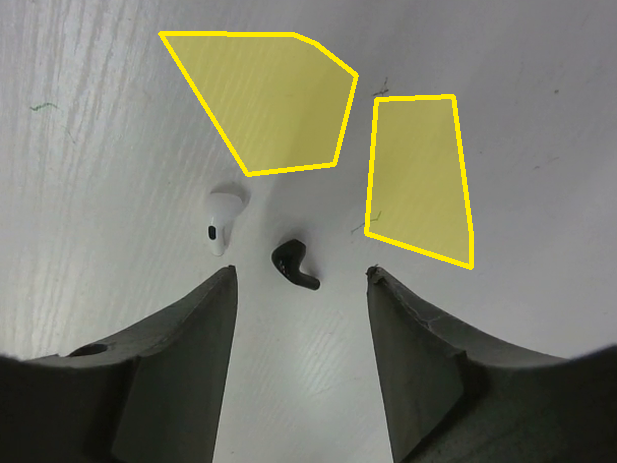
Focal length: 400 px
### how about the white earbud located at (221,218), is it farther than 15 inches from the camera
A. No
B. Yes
A

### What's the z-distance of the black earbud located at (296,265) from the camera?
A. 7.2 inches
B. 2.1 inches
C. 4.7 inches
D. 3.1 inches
A

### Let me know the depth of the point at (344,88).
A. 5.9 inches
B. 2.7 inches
A

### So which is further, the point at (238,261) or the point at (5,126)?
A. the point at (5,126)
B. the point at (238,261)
B

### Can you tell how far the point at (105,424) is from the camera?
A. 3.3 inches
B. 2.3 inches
B

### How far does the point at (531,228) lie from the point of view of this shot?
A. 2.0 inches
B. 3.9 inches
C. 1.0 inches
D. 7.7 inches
D

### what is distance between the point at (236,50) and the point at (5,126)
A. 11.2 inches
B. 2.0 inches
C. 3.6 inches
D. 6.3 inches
C

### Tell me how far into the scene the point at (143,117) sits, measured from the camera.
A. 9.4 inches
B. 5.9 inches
B

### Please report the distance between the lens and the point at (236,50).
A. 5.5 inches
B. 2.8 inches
A

